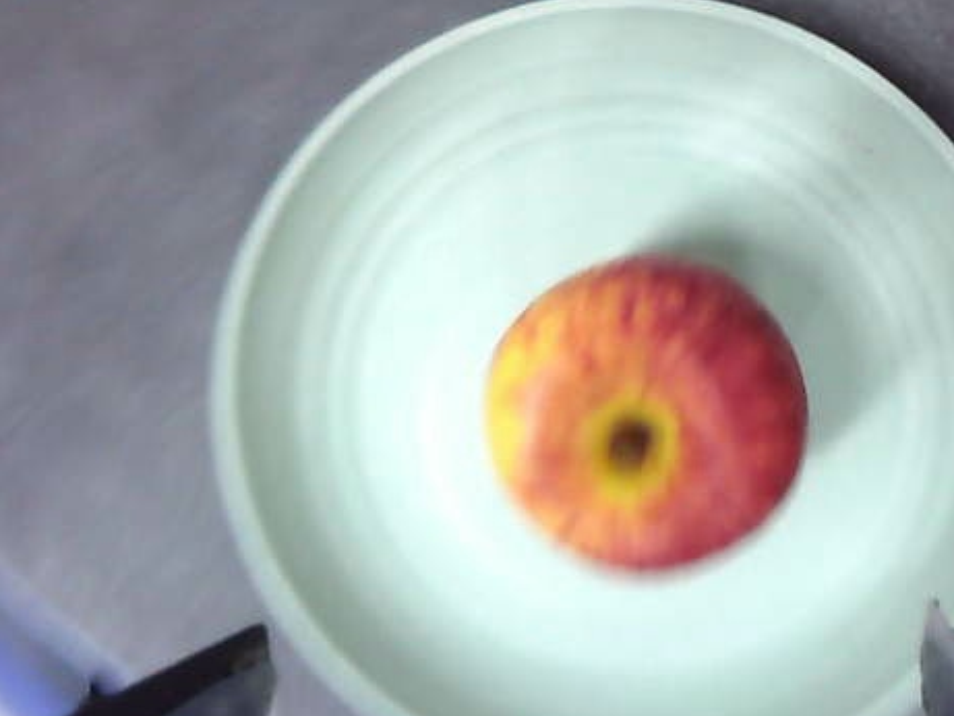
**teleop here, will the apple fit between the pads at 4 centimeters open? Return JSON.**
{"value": false}

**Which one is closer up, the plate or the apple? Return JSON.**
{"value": "apple"}

